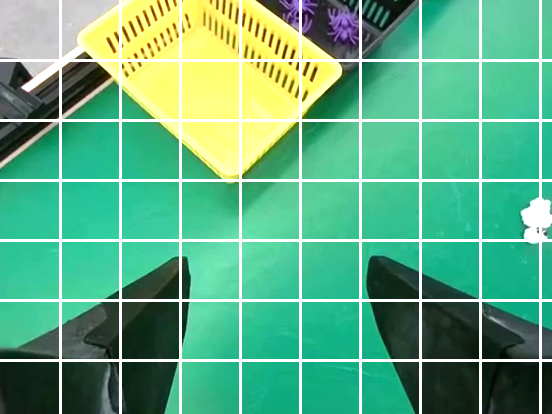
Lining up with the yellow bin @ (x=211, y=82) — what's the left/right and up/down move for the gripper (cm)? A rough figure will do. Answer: left by 4 and up by 5
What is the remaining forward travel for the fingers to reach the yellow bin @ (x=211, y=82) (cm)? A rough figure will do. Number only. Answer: 22
